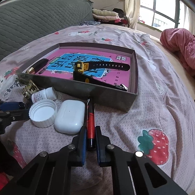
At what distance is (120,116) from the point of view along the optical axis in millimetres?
142

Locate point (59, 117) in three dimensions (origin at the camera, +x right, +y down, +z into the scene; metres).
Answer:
(-0.055, 0.029, 0.124)

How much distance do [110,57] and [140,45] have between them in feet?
1.054

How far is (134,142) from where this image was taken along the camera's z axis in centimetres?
11.1

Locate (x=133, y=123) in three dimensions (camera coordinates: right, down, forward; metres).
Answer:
(0.057, 0.040, 0.131)

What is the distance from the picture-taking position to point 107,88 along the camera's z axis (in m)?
0.126

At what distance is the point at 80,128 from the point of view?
12.0 cm

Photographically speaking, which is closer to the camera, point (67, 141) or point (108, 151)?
point (108, 151)

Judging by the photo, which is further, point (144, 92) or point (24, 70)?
point (24, 70)

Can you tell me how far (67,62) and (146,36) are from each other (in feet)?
2.180

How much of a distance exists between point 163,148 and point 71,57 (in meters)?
0.321

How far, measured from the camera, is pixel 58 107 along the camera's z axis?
0.153 meters

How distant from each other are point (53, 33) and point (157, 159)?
91.6 centimetres

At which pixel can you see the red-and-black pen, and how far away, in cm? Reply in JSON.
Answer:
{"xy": [90, 120], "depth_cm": 12.1}

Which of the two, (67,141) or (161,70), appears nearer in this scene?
(67,141)

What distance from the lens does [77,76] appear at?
147 mm

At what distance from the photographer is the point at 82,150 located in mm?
72

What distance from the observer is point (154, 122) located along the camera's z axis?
128 mm
